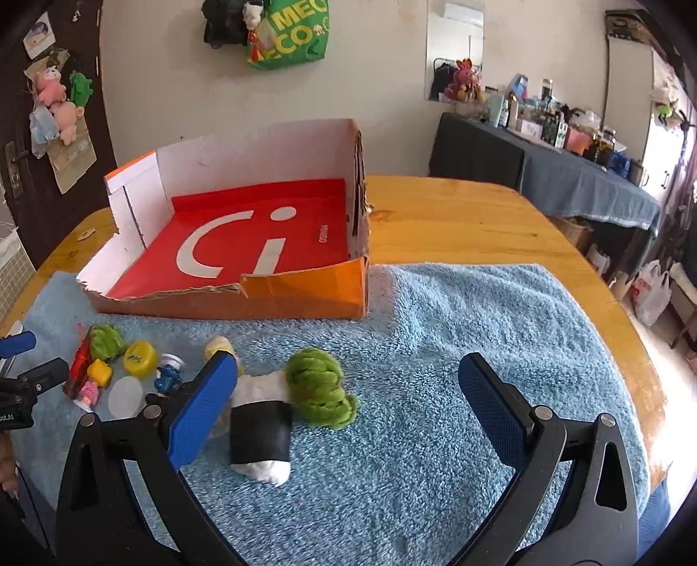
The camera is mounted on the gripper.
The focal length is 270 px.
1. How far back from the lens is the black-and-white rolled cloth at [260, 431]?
114mm
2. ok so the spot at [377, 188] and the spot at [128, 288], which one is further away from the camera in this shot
the spot at [377, 188]
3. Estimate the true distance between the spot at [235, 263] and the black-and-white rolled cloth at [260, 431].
169mm
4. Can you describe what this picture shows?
A gripper is held over a wooden table with a blue towel, some small toys and plush items, and a cardboard box with a red inside, in a cluttered room.
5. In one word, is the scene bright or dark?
Bright
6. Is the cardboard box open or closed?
The cardboard box is open.
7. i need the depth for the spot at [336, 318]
190mm
